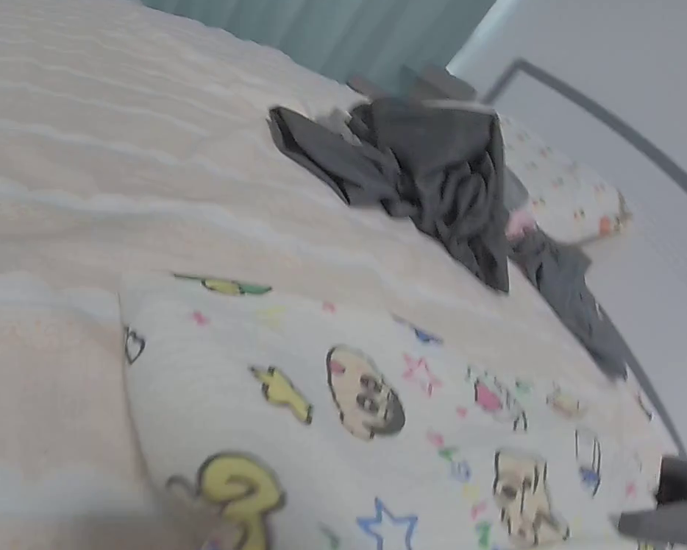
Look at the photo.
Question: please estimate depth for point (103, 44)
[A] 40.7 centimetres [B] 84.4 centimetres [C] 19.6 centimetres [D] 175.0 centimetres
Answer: A

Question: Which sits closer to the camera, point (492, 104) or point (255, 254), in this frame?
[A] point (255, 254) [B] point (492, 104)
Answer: A

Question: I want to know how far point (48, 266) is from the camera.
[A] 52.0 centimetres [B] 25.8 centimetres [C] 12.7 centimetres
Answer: C

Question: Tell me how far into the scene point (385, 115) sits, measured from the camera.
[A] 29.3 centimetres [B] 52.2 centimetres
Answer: B

